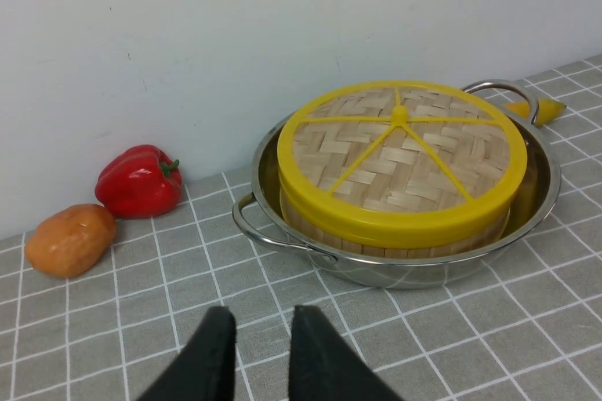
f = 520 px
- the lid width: 20.4 cm
